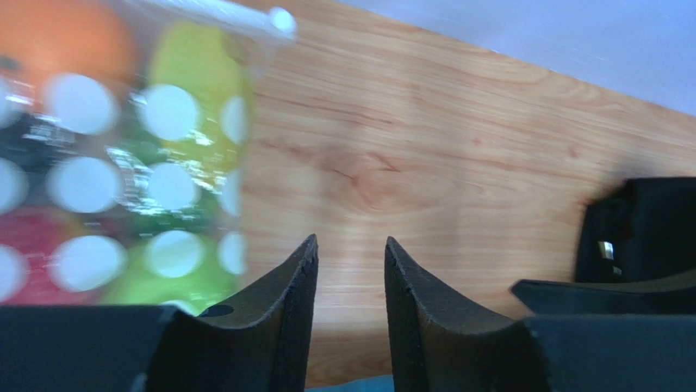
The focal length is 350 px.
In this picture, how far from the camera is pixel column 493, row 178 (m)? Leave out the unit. 0.382
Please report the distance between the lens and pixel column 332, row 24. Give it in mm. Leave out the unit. 304
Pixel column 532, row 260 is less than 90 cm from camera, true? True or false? True.
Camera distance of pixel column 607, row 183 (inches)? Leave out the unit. 17.9
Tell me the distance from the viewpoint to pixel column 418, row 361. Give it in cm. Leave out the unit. 6.8
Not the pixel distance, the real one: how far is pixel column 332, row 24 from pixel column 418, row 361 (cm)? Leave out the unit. 29.9
